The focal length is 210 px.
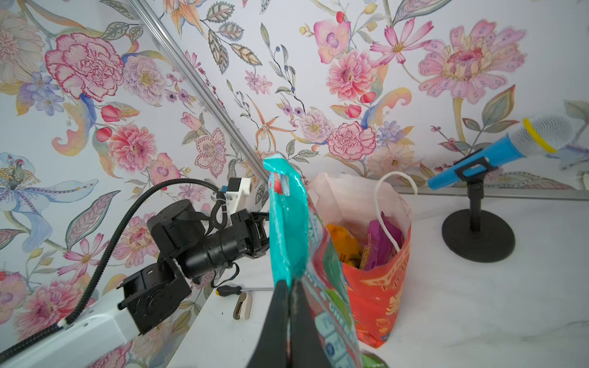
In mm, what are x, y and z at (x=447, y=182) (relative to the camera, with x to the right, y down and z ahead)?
(289, 14, 370)

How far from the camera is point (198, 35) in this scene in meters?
0.619

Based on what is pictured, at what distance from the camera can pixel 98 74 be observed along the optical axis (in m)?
0.558

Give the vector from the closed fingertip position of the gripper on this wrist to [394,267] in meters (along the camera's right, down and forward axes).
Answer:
(0.144, 0.065, 0.177)

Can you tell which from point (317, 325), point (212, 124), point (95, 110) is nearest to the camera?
point (317, 325)

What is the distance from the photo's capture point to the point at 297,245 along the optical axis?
0.099 metres

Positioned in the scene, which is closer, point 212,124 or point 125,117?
point 125,117

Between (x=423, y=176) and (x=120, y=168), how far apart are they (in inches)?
34.31

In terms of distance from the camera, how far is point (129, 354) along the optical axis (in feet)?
1.970

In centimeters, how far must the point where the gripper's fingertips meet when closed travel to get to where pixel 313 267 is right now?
1.8

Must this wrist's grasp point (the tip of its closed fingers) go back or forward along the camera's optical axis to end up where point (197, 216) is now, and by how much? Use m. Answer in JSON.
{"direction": "forward", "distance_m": 0.250}

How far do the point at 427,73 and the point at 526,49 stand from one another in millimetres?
136

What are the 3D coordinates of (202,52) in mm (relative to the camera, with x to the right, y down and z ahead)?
(-271, -364, 659)

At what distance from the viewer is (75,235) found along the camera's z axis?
524mm

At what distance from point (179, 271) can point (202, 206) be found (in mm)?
476

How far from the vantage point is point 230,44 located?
23.36 inches

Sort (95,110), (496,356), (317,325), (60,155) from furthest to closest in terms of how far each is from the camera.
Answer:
(95,110), (60,155), (496,356), (317,325)

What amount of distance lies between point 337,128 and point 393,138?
15.6 centimetres

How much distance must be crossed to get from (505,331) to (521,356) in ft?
0.097

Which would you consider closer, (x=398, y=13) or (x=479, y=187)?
(x=479, y=187)

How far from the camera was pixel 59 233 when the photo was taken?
19.84 inches

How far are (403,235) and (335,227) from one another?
0.545 ft

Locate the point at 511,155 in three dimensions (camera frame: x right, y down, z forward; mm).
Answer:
(315, -25, 289)

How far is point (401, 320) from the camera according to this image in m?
0.411

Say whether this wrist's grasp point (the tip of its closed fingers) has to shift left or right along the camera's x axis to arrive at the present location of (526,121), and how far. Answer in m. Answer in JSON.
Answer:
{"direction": "right", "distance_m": 0.318}

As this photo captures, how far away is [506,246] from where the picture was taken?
397 millimetres

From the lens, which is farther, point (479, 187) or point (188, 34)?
point (188, 34)
